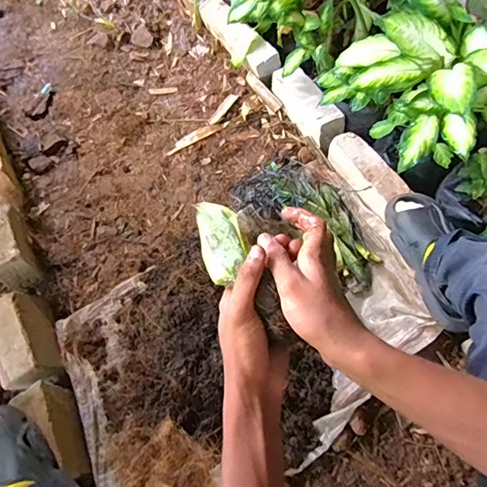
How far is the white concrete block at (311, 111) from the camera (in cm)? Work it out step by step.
Edge pixels: (274, 71), (336, 136)
True size ≈ 24.7 cm
Size in the image = sqrt((336 - 274)^2 + (136 - 71)^2) = 90 px
Focal length ≈ 430 px
Distance from the camera = focal length * true size / size in the image = 430 * 24.7 / 90 = 118.0 cm
